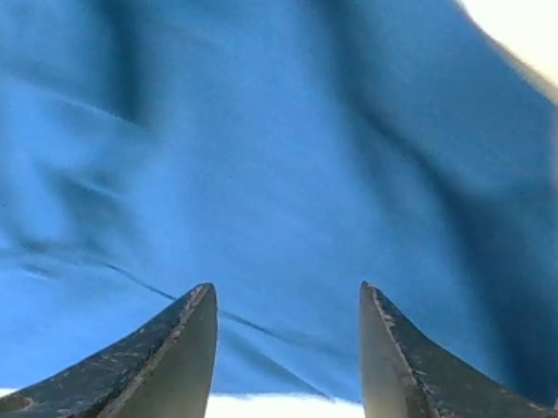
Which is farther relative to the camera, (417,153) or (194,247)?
(194,247)

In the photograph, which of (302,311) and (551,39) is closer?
(551,39)

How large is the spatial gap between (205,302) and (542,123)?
0.105m

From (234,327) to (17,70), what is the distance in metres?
0.168

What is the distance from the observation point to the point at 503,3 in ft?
0.523

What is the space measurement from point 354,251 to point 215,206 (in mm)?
66

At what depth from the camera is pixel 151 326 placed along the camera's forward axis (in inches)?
4.51

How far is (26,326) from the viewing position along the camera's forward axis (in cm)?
37.0

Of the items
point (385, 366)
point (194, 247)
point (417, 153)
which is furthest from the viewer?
point (194, 247)

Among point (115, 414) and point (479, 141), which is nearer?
point (115, 414)

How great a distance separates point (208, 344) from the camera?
138mm

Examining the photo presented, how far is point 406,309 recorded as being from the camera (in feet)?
0.669

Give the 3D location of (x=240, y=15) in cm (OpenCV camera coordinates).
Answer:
(-1.3, -6.8, 20.9)

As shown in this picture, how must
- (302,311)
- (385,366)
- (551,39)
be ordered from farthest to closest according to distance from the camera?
(302,311) > (551,39) > (385,366)

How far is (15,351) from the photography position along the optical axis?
391 mm

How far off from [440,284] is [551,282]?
35 millimetres

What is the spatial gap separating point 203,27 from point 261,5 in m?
0.029

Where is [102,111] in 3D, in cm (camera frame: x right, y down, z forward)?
(-7.9, -4.3, 26.6)

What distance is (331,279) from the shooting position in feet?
0.722

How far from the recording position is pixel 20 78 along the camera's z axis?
11.70 inches

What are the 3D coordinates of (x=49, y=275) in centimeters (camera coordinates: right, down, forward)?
(-12.9, 3.8, 33.5)

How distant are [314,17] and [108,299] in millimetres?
189

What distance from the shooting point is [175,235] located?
26.4 centimetres
